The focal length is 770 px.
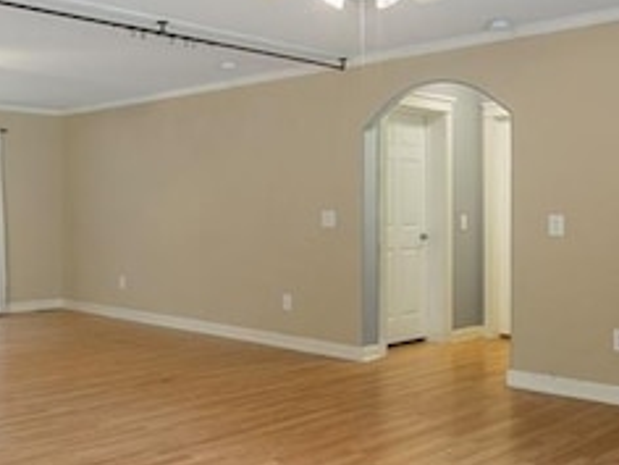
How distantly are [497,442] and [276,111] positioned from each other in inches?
148

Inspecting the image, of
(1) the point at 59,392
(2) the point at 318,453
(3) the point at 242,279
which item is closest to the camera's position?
(2) the point at 318,453

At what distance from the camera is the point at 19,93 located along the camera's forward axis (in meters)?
7.71

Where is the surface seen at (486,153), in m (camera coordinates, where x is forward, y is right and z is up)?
(8.12, 1.73, 0.78)

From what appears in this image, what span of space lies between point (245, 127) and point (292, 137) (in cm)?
61

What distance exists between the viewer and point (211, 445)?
13.1ft

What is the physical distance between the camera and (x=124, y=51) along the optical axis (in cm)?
586

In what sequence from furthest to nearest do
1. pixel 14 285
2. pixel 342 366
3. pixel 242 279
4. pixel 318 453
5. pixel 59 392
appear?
pixel 14 285, pixel 242 279, pixel 342 366, pixel 59 392, pixel 318 453

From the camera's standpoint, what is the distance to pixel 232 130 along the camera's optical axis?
737 cm

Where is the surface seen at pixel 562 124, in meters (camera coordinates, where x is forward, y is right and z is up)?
(5.41, 1.63, 0.70)

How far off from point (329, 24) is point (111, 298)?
468 cm

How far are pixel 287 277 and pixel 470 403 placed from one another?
2323mm

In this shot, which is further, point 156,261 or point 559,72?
point 156,261

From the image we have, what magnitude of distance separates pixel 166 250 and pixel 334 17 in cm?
372

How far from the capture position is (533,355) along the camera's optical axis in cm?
554

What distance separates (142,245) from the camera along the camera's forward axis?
8.26 metres

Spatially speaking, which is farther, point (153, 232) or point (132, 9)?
point (153, 232)

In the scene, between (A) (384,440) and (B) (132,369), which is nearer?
(A) (384,440)

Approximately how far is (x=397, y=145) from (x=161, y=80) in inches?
90.2

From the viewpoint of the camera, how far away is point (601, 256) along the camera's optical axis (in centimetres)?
525

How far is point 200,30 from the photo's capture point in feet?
17.3

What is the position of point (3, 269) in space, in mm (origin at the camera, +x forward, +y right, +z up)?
(8498, -3561, -427)

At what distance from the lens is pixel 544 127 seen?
5483mm
